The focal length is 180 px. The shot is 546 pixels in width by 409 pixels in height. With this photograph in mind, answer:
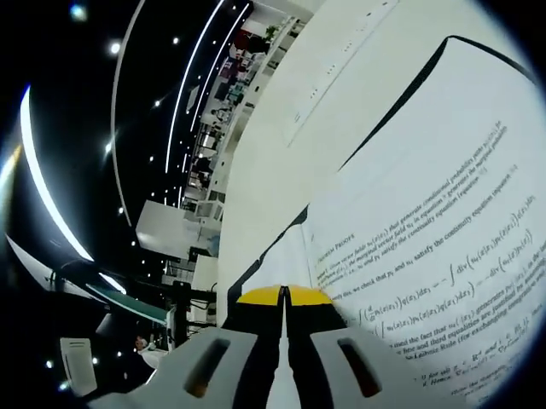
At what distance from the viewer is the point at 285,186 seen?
0.214m

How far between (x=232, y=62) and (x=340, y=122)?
502.8cm

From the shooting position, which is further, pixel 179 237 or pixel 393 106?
pixel 179 237

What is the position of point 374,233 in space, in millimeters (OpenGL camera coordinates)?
(47, -13, -80)

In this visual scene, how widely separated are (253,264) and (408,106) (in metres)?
0.245

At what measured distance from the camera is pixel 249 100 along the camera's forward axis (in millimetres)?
1823

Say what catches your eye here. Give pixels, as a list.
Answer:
- printed page [443, 213]

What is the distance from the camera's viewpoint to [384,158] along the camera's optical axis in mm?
84

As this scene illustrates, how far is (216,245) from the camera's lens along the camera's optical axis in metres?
3.656

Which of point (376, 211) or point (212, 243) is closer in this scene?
point (376, 211)

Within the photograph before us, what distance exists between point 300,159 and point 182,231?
4.328 metres

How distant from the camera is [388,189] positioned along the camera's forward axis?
7.8 cm

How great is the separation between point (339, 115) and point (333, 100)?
0.100 feet

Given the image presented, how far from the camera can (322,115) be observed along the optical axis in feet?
0.566

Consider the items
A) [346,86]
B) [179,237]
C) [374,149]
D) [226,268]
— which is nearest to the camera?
[374,149]

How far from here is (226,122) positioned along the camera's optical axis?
5.110m

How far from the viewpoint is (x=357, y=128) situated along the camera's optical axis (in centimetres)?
11.8

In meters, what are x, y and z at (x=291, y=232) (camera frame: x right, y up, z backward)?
(0.010, -0.021, -0.157)
